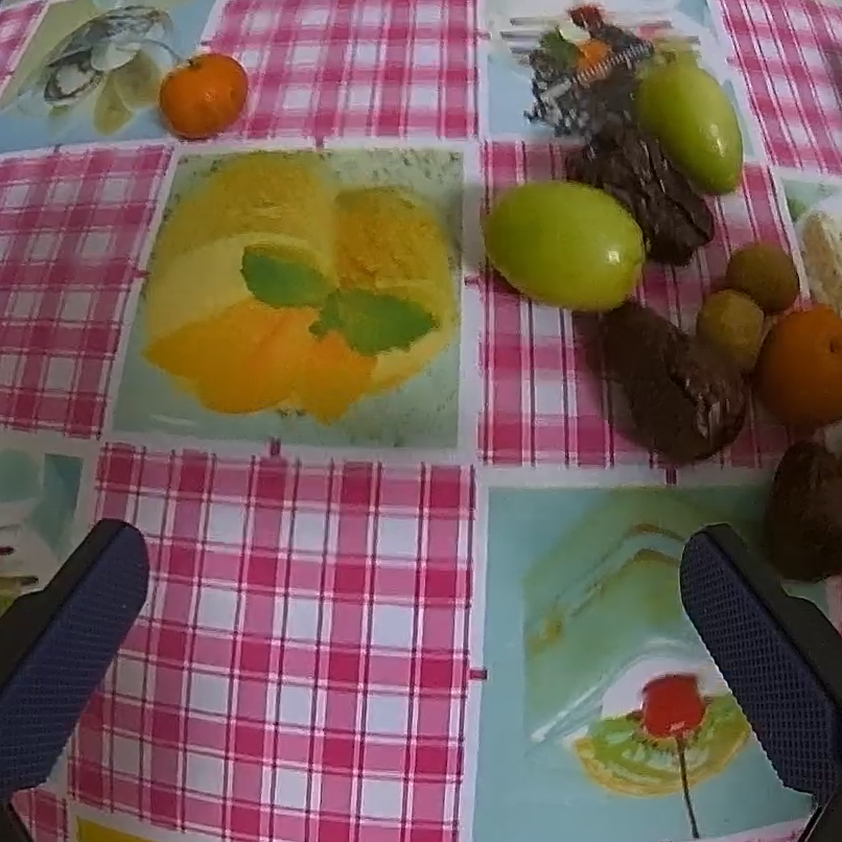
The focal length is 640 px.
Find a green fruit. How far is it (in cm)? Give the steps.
Position in the image: (557, 239)
Endpoints: (485, 225), (643, 262)
Span in the image = sqrt((643 - 485)^2 + (262 - 225)^2) = 162 px
Physical span: about 5.0 cm
Depth = focal length * physical span / span in the image = 640 * 5.0 / 162 = 19.8 cm
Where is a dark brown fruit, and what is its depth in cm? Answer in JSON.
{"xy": [818, 522], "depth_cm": 14.8}
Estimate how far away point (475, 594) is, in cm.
17.2
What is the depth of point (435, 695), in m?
0.16
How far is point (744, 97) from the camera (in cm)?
24.5
